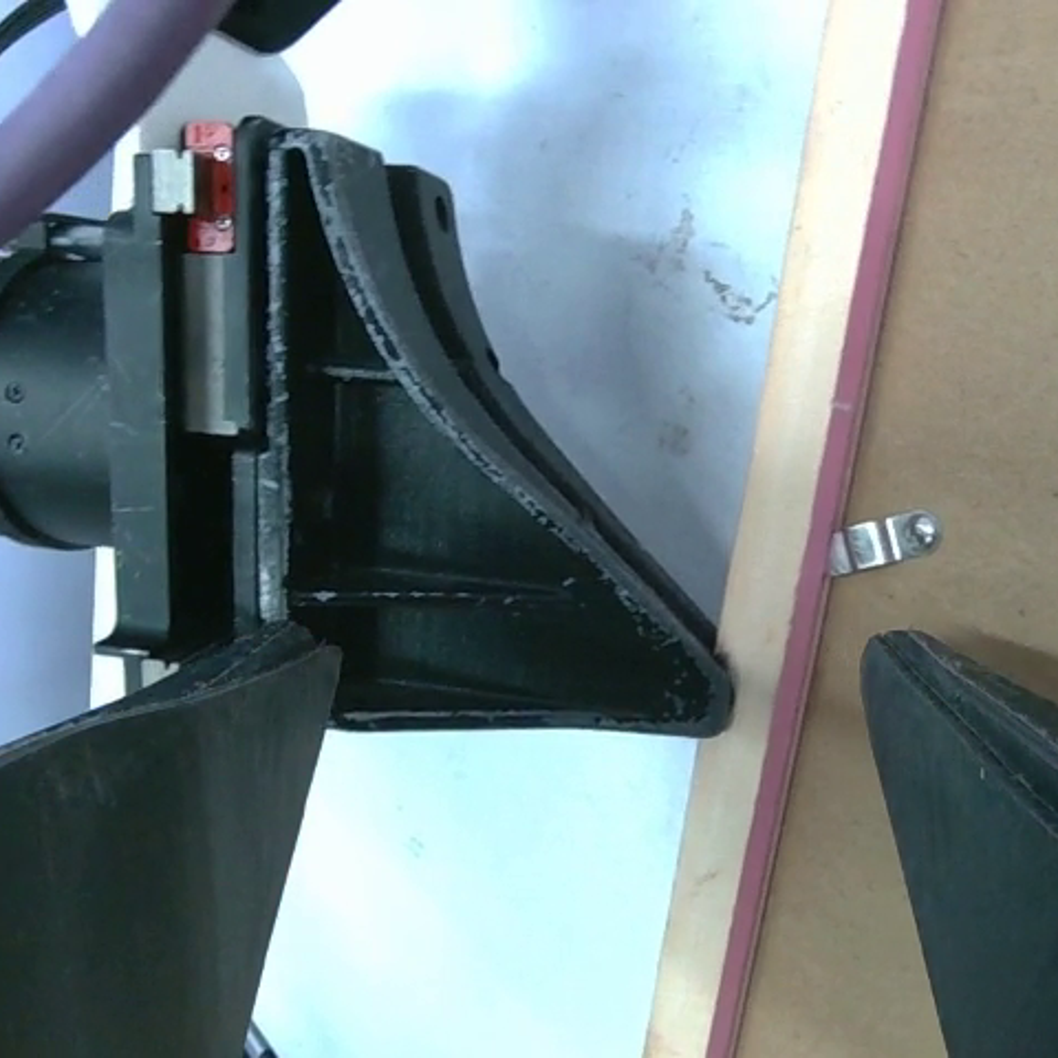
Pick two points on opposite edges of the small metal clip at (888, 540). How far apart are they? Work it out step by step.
Real size ≈ 1.8 cm
Edge pixels: (830, 554), (938, 529)
Size in pixels = √((938 - 830)² + (554 - 529)²) = 111 px
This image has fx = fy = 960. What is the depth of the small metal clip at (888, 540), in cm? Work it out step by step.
Distance = focal length · real size / size in pixels = 960 · 1.8 / 111 = 15.6 cm
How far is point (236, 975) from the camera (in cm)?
11.4
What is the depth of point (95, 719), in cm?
9.8
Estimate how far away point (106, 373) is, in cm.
15.8
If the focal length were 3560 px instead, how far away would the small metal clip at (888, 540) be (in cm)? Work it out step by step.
Distance = focal length · real size / size in pixels = 3560 · 1.8 / 111 = 57.7 cm
